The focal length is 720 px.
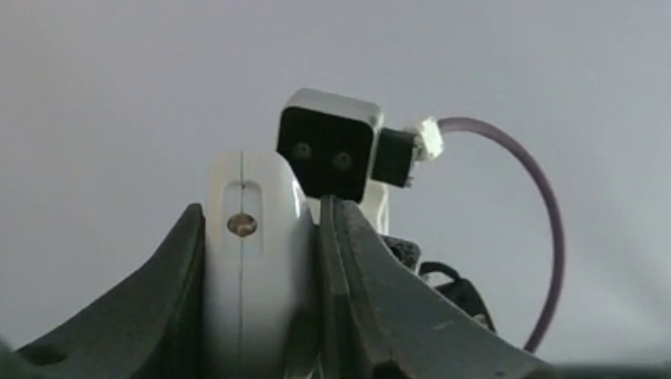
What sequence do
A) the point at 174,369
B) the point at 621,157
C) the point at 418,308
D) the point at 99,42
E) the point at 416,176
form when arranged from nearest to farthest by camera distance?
the point at 174,369 < the point at 418,308 < the point at 99,42 < the point at 416,176 < the point at 621,157

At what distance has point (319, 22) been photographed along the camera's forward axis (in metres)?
0.79

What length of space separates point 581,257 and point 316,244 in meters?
0.87

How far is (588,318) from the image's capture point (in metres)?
0.97

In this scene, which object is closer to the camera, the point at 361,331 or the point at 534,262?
the point at 361,331

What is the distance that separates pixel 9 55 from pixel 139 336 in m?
0.73

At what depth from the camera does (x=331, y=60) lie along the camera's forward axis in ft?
2.64

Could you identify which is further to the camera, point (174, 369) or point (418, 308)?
point (418, 308)

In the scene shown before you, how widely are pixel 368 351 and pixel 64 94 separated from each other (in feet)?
2.39

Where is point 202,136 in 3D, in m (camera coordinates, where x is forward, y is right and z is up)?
(0.791, -0.148, 0.060)

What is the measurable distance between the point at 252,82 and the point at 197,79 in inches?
2.40

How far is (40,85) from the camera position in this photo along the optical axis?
2.415 ft

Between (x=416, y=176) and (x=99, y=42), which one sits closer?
(x=99, y=42)

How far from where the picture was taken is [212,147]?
79.6 cm

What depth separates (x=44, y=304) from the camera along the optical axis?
79.5 centimetres

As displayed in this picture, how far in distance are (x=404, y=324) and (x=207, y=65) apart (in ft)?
2.34

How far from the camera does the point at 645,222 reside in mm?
954

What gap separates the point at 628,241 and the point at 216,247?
3.018 ft

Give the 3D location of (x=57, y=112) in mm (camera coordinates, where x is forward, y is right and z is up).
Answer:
(747, -299, 82)

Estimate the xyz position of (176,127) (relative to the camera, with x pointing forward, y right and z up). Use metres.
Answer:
(0.781, -0.177, 0.068)

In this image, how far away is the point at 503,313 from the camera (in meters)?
0.93

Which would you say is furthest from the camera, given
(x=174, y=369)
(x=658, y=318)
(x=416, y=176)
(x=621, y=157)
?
(x=658, y=318)

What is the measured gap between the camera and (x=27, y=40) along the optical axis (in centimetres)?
72.2
